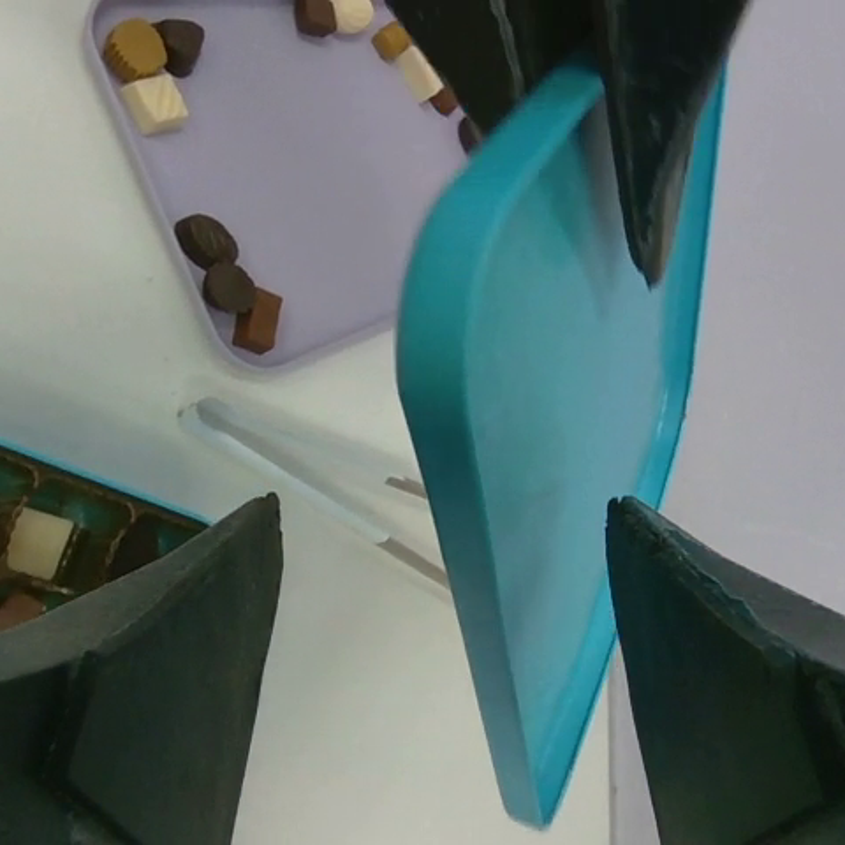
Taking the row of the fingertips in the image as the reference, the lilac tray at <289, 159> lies above it.
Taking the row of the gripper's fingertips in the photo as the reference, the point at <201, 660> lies below it.
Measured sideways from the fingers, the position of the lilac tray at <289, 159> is 10.0 cm left.
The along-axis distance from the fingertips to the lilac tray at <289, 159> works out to 35.2 cm.
